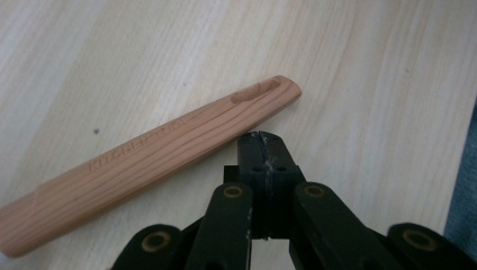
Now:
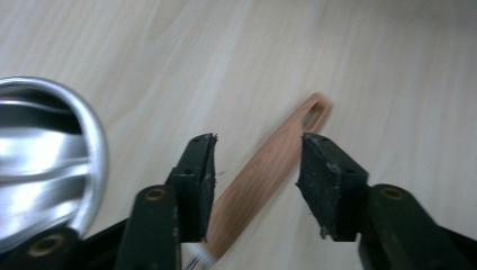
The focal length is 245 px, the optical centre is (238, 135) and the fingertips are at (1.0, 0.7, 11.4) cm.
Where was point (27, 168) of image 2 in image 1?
out of view
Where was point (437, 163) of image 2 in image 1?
[393, 131]
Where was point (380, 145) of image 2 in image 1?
[325, 104]
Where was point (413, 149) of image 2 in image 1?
[366, 110]
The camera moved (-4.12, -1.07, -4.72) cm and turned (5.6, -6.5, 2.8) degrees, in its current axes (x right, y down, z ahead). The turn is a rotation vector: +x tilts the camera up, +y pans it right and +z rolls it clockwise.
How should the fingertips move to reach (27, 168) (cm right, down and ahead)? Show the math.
In image 1: out of view, so can't triangulate
Depth ≈ 17.0 cm
Right of the camera ≈ -14.8 cm
Down from the camera ≈ 2.3 cm
Offset = (right, down, depth) - fingertips = (-14.8, 2.3, 17.0) - (1.0, 0.7, 11.4) = (-15.8, 1.6, 5.6) cm
Is that point where the fingertips would close? no
